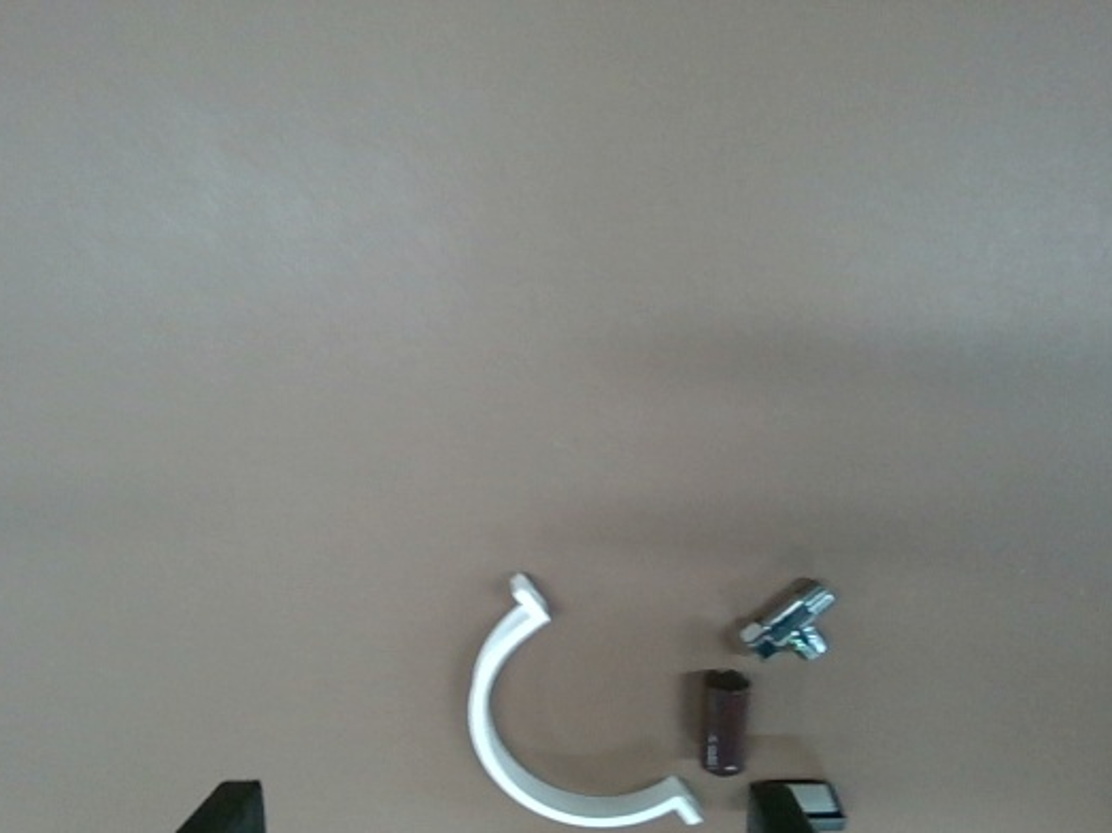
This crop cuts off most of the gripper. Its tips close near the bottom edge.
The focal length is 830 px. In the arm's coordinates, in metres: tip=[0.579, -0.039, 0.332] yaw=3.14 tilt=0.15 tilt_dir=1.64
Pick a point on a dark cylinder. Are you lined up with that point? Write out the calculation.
Dark cylinder: pixel (723, 685)
Going straight down, the gripper lands at: (533, 488)
Error right in the picture ≈ 0.114 m
Error up in the picture ≈ -0.122 m
Picture right, in the arm's axes = (cos(yaw), sin(yaw)) = (cos(3.14), sin(3.14)) = (-1.000, 0.002)
Picture up, in the arm's axes = (-sin(yaw), cos(yaw)) = (-0.002, -1.000)
Move = error right × picture right + error up × picture up = 0.114 × (-1.000, 0.002) + (-0.122) × (-0.002, -1.000) = (-0.114, 0.122) m
Target = tip + move = (0.579, -0.039) + (-0.114, 0.122) = (0.465, 0.083) m
Length of the move = √((-0.114)² + 0.122²) = 0.167 m
Lined up (within 0.02 m)? 0.167 ≥ 0.02, so no
